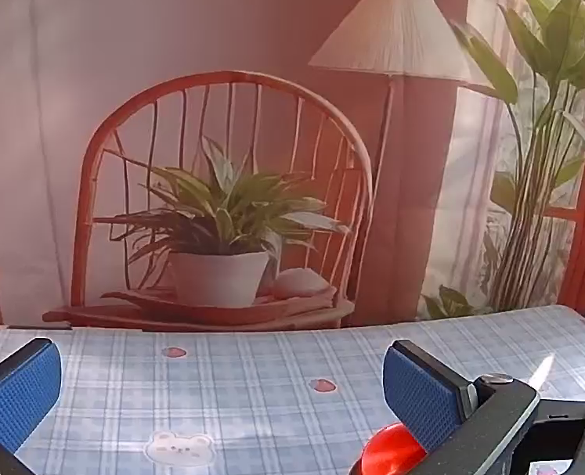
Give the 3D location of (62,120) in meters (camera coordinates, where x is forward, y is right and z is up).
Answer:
(0.702, -0.294, 0.151)

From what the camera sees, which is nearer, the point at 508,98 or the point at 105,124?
the point at 105,124

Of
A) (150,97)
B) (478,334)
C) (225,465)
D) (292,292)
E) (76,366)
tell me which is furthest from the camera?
(292,292)

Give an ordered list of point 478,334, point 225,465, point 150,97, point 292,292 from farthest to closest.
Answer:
point 292,292 > point 478,334 > point 150,97 > point 225,465

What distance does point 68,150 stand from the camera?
0.721 meters

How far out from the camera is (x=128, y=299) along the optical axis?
2.722ft

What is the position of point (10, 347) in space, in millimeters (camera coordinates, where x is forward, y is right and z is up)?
(663, -348, -142)

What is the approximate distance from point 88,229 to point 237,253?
0.703 feet

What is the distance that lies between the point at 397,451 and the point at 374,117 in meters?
0.476

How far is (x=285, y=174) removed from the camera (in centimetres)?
80.7

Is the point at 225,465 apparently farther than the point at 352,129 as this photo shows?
No

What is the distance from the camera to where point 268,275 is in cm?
86.6

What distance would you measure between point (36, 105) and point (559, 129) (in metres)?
0.797

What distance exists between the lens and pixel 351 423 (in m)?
0.614

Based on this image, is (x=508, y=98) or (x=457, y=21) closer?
(x=457, y=21)

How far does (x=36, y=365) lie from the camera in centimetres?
11.9

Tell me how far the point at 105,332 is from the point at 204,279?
171mm

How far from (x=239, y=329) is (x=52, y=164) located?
369mm

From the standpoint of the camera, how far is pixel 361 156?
0.825m

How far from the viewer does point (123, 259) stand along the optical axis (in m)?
0.803

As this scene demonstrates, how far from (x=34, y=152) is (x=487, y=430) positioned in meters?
0.738

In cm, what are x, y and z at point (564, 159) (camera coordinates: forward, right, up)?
(91.1, 46.3, 12.5)

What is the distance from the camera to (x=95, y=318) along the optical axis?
32.66 inches
